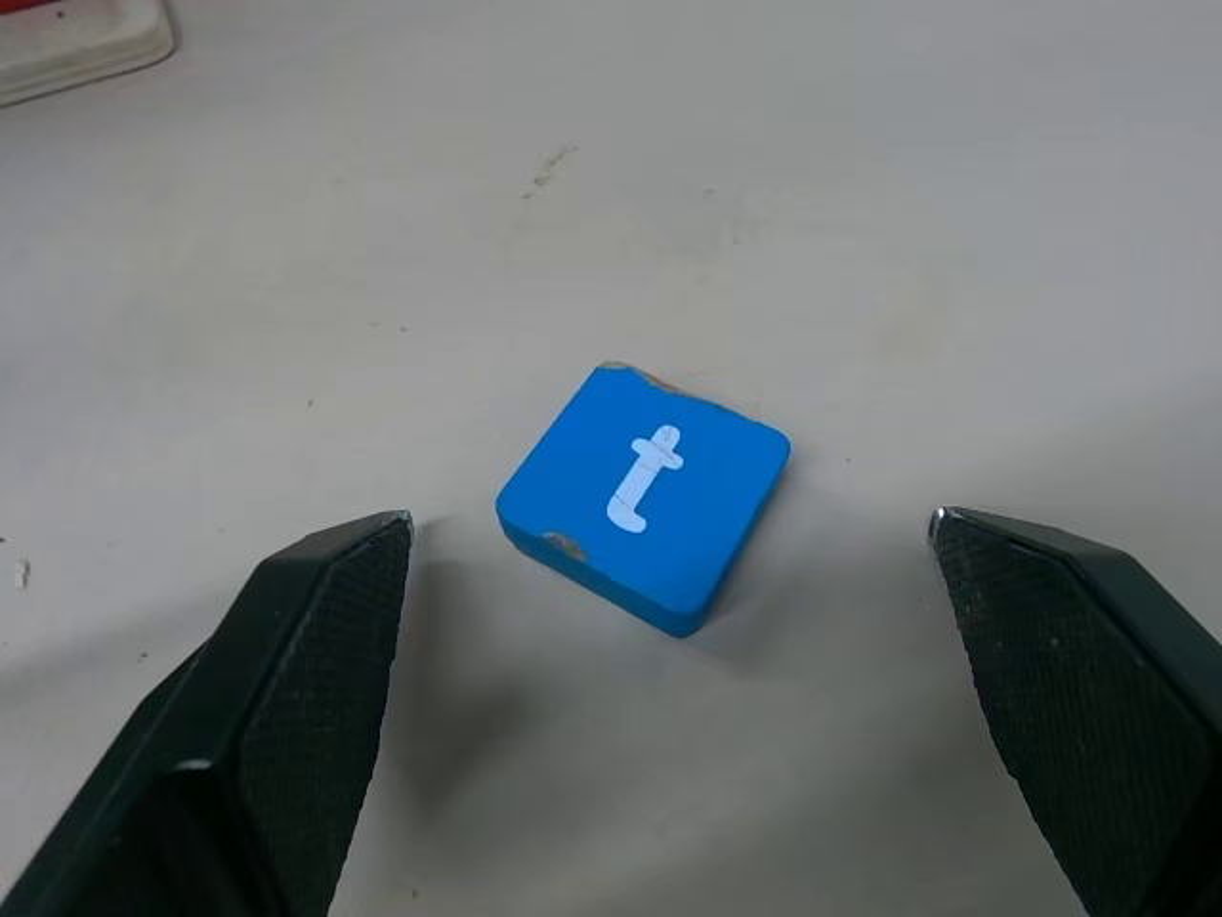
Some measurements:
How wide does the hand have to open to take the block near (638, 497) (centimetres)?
Something like 3.1cm.
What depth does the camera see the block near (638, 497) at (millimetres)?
Roughly 101mm from the viewpoint.
